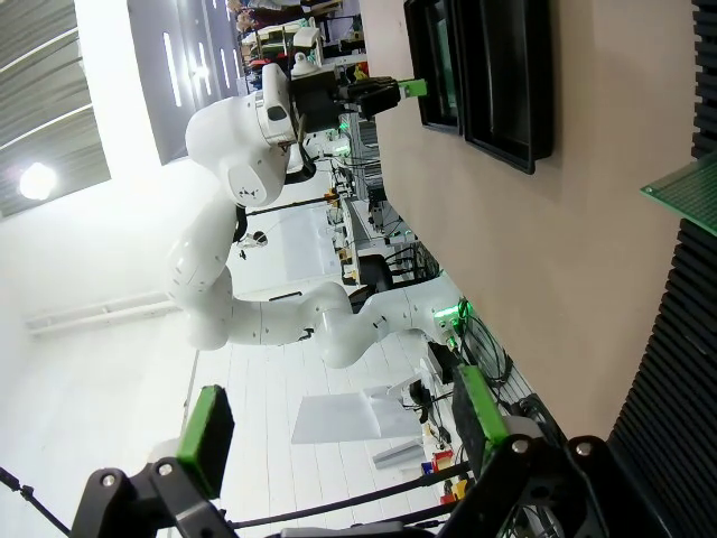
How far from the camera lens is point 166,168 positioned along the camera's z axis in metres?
4.057

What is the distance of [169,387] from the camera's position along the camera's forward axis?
3.530 m

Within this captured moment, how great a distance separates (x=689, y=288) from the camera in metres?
0.169

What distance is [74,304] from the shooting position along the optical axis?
14.076 ft

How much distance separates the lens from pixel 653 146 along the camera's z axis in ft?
0.637

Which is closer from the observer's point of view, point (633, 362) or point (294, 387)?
point (633, 362)

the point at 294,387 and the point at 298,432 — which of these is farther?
the point at 294,387

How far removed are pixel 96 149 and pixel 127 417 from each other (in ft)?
9.565

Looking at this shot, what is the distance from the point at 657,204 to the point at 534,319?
21.8 centimetres

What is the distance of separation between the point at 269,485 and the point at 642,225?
2.957 metres

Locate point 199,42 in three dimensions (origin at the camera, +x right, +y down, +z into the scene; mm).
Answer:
(-2764, -4039, 5725)

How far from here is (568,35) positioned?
23.8 cm

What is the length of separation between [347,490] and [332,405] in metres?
1.528

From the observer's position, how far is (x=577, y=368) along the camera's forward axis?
330 mm

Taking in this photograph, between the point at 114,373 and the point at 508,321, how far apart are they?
4.347 meters

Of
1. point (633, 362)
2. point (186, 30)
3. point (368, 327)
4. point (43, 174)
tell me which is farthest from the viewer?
point (186, 30)

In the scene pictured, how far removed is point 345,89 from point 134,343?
15.065 ft

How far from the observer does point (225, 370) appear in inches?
147.24

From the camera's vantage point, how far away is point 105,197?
3957 millimetres

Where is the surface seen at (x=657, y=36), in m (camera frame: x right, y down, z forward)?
(0.172, -0.141, 0.158)

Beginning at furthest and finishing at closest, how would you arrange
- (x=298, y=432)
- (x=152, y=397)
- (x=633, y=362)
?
(x=152, y=397)
(x=298, y=432)
(x=633, y=362)

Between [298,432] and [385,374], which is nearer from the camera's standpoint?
[298,432]

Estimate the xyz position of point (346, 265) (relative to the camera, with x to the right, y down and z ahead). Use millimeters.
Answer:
(-102, -89, 2838)
